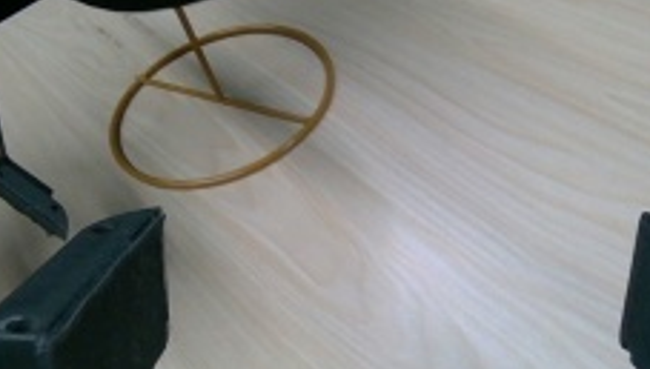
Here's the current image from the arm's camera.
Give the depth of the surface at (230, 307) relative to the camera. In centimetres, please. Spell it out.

thirty-two centimetres

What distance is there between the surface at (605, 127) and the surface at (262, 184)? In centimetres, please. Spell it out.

nineteen centimetres

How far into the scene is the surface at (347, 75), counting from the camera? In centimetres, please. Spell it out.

forty-two centimetres

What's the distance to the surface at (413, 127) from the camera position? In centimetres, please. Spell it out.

thirty-seven centimetres

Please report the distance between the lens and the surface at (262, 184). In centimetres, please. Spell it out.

thirty-seven centimetres

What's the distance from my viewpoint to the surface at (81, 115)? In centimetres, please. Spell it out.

forty-six centimetres

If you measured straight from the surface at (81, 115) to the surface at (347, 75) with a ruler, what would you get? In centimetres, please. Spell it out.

twenty centimetres

